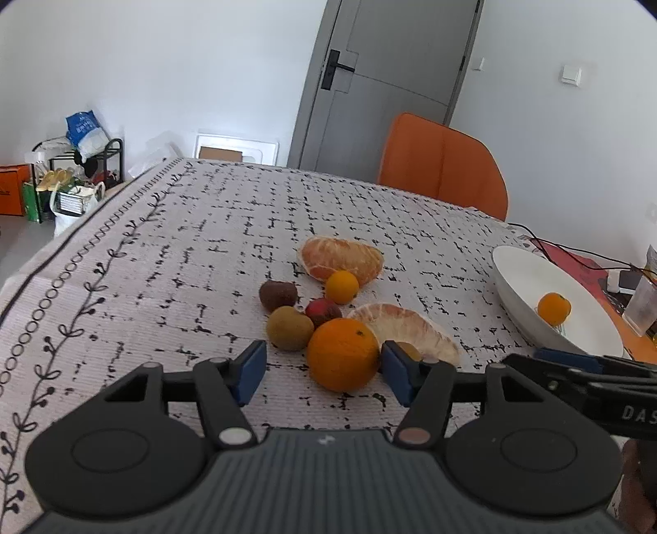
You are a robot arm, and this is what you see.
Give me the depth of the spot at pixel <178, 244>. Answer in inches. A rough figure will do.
The camera sees the spot at pixel <178, 244> at a depth of 9 inches.
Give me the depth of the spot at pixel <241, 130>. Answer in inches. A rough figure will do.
The camera sees the spot at pixel <241, 130> at a depth of 59 inches.
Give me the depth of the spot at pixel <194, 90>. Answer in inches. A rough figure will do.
The camera sees the spot at pixel <194, 90> at a depth of 52 inches.
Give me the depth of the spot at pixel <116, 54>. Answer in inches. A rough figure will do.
The camera sees the spot at pixel <116, 54> at a depth of 42 inches.
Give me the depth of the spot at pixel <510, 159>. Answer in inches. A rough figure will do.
The camera sees the spot at pixel <510, 159> at a depth of 44 inches.
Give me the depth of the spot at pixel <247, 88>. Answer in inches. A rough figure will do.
The camera sees the spot at pixel <247, 88> at a depth of 54 inches.
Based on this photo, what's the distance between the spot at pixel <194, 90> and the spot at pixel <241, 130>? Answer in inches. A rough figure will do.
The estimated distance from the spot at pixel <241, 130> to the spot at pixel <194, 90> is 14 inches.
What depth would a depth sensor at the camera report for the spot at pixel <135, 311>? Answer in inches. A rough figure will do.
The spot at pixel <135, 311> has a depth from the camera of 7 inches.
